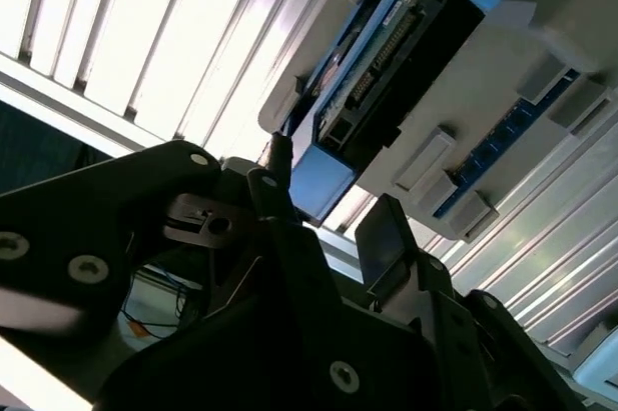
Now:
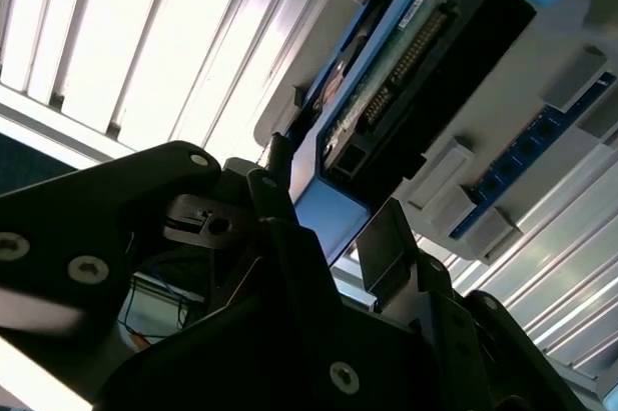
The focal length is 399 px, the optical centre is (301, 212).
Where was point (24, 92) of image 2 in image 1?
[51, 77]
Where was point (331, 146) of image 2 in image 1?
[325, 121]
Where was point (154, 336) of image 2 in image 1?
[153, 324]
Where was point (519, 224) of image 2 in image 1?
[498, 207]
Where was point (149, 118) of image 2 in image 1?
[163, 103]
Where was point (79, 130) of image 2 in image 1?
[99, 112]
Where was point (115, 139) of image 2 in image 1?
[132, 121]
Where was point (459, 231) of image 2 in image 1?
[441, 211]
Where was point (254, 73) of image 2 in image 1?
[260, 64]
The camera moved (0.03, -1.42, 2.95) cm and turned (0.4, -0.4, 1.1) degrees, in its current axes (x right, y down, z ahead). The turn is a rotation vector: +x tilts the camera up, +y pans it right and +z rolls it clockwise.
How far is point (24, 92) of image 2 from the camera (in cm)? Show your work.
Same point in image 1: (51, 77)
Lens distortion: small
Without the rotation = (51, 77) rotated by (-0.4, 0.4, -1.1) degrees = (53, 85)
Shift in x = 53 − 24 = 29 px
Pixels from centre = 53 − 301 = -248 px
Depth = (focal length × move right − pixels from centre × move ahead) ÷ shift = (399 × 0.03 − (-248) × 2.95) ÷ 29 = (11.97 − (-731.6)) ÷ 29 = 743.57 ÷ 29 = 25.6 cm
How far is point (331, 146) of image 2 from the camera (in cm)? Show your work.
Same point in image 1: (325, 121)
Lens distortion: small
Without the rotation = (325, 121) rotated by (-0.4, 0.4, -1.1) degrees = (326, 123)
Shift in y = 123 − 146 = -23 px
Pixels from centre = 123 − 212 = -89 px
Depth = (focal length × move down − pixels from centre × move ahead) ÷ shift = (399 × (-1.42) − (-89) × 2.95) ÷ (-23) = (-566.58 − (-262.55)) ÷ (-23) = -304.03 ÷ (-23) = 13.2 cm
